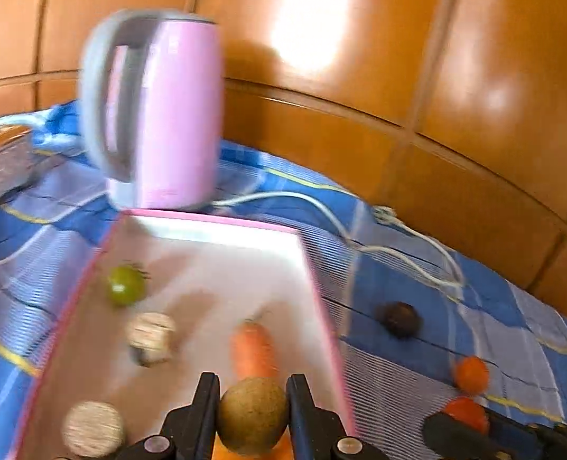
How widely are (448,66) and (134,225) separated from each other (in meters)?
0.496

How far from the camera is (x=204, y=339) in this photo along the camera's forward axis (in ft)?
0.737

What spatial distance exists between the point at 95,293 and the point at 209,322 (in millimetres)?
95

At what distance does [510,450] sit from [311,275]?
21.6 centimetres

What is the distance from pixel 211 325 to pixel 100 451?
13.6cm

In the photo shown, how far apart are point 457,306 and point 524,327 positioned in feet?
0.484

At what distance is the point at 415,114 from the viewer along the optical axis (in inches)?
18.39

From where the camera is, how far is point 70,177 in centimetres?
40.8

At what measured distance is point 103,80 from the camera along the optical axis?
233 millimetres

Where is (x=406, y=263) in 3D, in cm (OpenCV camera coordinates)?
(15.1, 3.5, 37.7)

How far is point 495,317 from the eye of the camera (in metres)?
0.383

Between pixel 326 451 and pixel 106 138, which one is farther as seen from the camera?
pixel 106 138

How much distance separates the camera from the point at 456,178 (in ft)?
1.608

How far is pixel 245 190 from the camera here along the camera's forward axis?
47.9 centimetres

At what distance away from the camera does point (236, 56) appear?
47.4cm

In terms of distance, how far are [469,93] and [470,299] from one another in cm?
31.8

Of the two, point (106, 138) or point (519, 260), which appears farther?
point (519, 260)

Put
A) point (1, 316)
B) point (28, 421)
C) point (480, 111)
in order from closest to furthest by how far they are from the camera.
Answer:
point (28, 421), point (1, 316), point (480, 111)

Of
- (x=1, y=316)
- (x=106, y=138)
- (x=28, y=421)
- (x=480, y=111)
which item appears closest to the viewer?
(x=28, y=421)

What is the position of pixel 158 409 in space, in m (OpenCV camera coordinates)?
(-0.076, 0.107, 0.165)

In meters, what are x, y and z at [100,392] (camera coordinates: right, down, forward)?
(-0.115, 0.098, 0.160)

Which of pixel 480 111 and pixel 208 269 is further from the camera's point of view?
pixel 480 111

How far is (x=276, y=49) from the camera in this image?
461mm
